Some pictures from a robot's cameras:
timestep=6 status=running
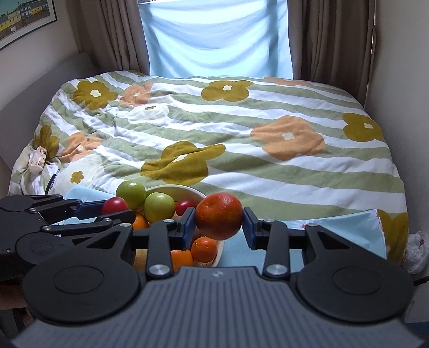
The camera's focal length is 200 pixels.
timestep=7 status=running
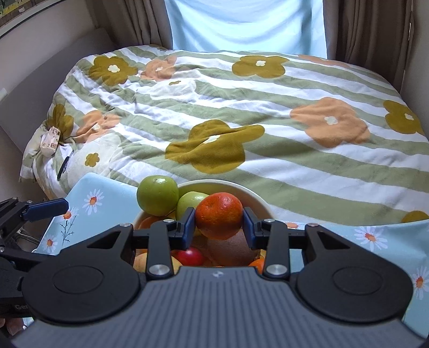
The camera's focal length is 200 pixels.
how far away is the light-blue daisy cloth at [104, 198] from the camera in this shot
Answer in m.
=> about 0.328m
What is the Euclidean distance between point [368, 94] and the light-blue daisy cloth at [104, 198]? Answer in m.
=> about 1.033m
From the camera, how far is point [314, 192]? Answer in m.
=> about 0.464m
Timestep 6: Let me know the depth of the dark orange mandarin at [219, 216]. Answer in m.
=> about 0.128m
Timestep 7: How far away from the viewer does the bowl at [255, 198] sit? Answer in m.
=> about 0.244m
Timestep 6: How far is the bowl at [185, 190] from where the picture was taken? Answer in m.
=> about 0.347m
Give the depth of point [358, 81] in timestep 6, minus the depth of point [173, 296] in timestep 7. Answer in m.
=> 0.954m
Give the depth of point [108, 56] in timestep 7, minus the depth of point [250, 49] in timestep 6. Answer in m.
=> -0.233m
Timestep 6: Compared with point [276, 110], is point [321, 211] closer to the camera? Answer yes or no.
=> yes
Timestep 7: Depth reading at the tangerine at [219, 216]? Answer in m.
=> about 0.128m
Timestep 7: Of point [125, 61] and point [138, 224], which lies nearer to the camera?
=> point [138, 224]
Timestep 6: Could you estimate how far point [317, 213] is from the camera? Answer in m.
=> about 0.492m
